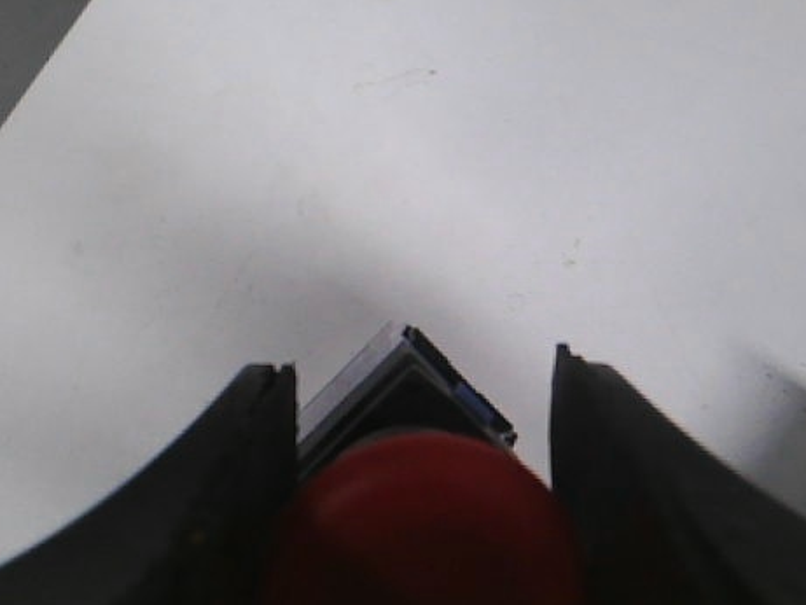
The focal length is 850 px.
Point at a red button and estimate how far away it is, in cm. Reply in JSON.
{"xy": [423, 553], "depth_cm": 9.9}
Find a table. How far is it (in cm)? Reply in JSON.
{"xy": [558, 107], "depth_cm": 25.8}
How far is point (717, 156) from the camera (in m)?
0.26
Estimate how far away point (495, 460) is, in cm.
10.7
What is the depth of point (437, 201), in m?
0.25
